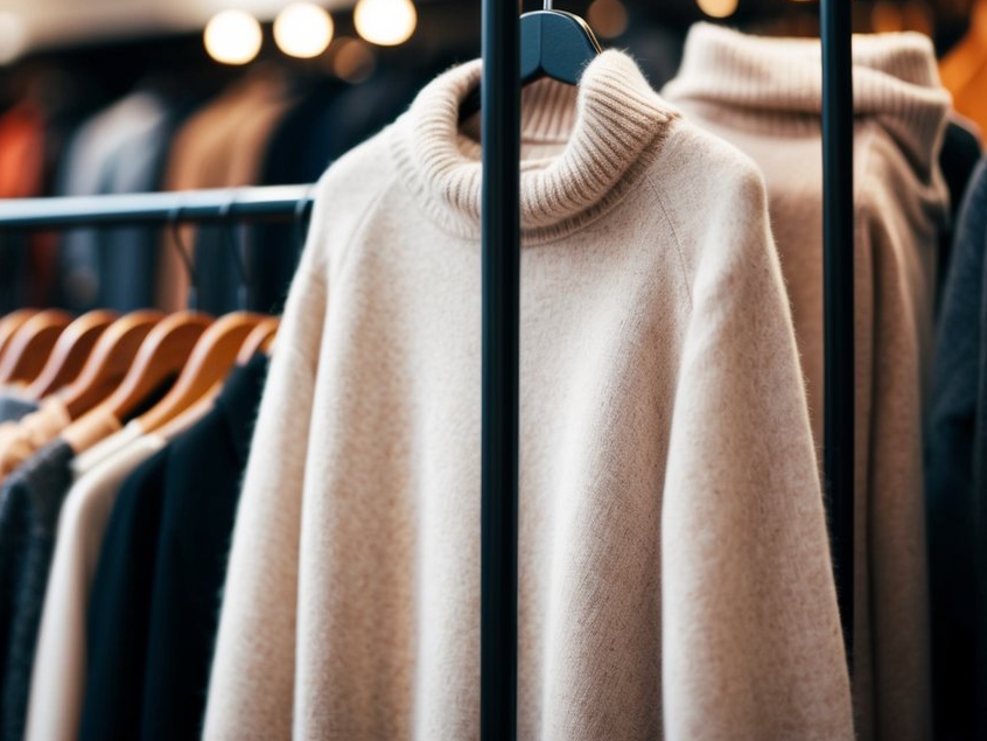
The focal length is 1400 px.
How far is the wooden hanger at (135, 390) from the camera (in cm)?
166.8
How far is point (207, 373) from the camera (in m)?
1.594
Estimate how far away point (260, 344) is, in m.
1.550
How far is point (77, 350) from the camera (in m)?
1.780
